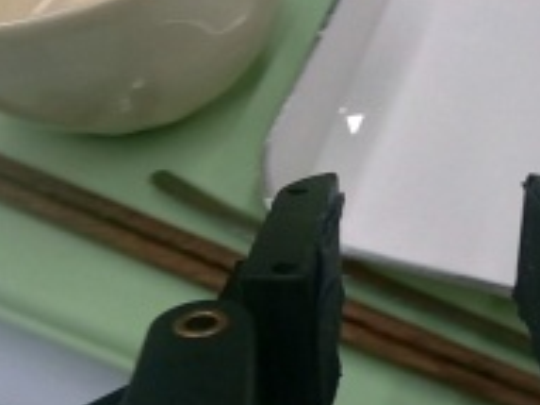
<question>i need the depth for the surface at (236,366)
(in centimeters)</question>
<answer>6.9 centimeters.</answer>
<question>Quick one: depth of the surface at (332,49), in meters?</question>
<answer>0.202 meters.</answer>
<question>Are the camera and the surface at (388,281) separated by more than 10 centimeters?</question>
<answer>Yes.</answer>
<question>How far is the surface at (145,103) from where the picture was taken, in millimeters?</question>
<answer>180 millimeters.</answer>
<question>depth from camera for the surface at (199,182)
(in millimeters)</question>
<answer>197 millimeters.</answer>
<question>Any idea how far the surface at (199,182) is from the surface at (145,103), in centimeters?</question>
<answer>2.9 centimeters.</answer>
